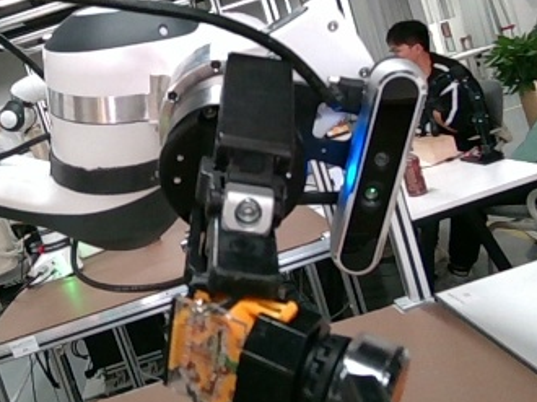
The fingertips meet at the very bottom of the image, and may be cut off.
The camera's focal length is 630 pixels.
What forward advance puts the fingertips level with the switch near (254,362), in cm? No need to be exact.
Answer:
7 cm.
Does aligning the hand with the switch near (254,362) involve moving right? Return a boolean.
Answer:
True
